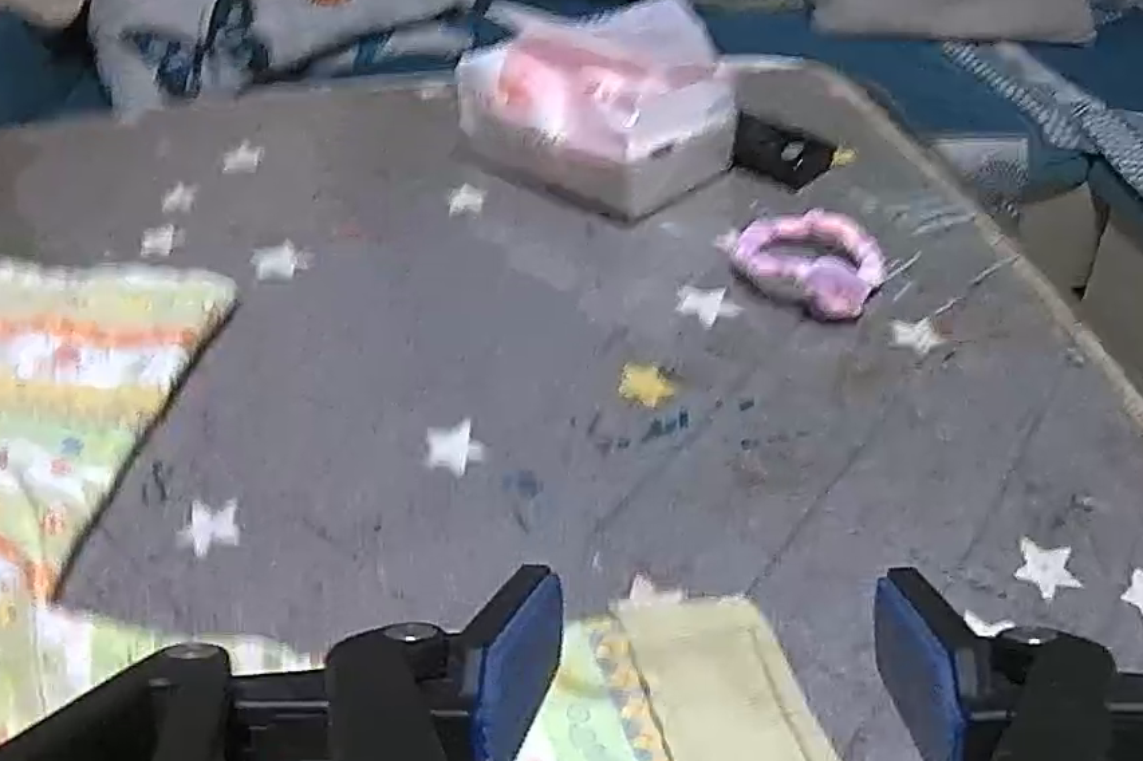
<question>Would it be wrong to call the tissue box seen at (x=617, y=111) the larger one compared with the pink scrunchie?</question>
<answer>no</answer>
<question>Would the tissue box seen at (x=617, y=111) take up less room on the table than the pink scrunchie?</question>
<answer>no</answer>
